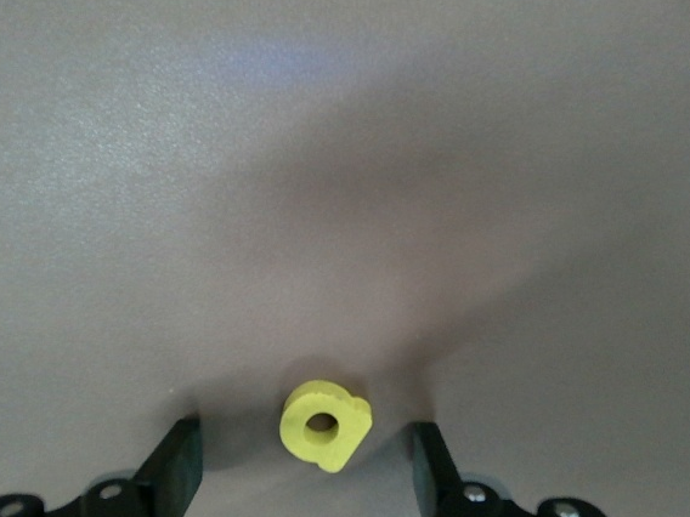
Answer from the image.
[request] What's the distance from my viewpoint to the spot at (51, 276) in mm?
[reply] 140
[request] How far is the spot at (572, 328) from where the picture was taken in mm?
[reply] 142
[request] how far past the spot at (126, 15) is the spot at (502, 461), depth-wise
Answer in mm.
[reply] 28
